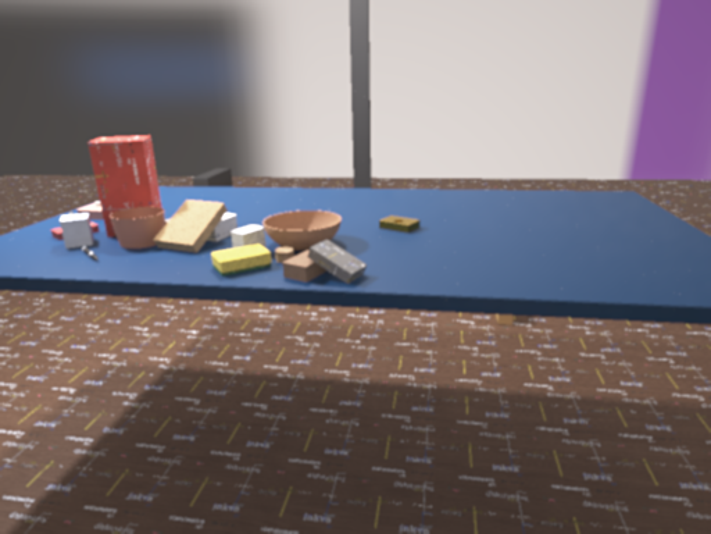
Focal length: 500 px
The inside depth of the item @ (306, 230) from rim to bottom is 5.0 cm.
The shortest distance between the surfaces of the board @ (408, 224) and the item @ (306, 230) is 12.2 cm.
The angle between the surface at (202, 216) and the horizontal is 28°.
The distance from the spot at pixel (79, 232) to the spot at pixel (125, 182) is 14.7 cm.
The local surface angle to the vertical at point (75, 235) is 0°.
